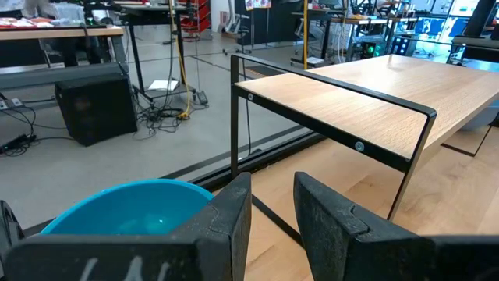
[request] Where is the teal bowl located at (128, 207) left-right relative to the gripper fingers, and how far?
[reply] Left 0.136m.
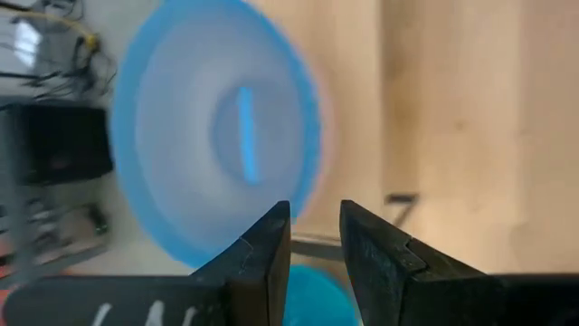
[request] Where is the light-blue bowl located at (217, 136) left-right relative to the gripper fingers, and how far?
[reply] Left 0.078m.
